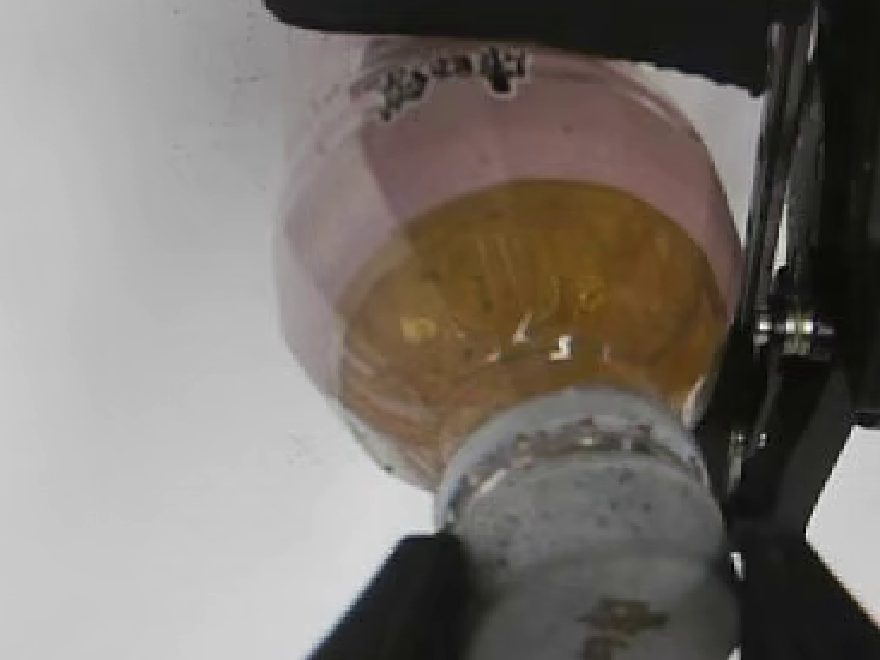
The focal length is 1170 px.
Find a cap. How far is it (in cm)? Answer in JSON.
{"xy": [593, 565], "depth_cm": 11.1}
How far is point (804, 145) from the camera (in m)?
0.189
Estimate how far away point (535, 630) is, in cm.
11.4
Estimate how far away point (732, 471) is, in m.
0.223
